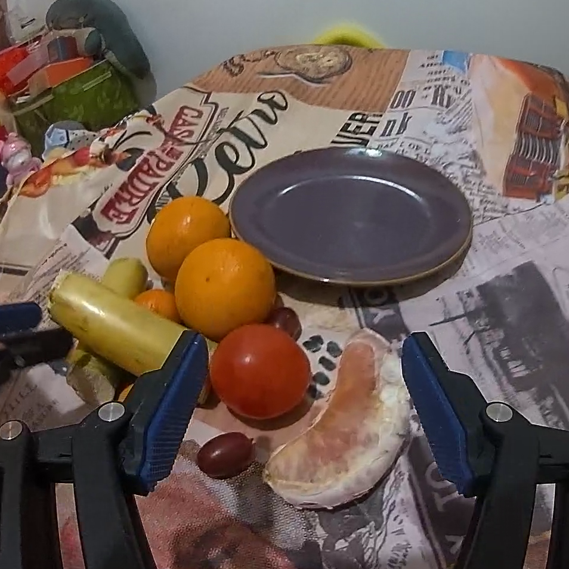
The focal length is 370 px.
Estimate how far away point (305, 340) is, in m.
0.217
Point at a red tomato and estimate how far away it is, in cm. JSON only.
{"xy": [258, 366], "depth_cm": 16.6}
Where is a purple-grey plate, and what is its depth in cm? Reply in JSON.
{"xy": [337, 216], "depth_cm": 30.0}
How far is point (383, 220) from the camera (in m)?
0.291
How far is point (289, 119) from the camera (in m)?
0.459
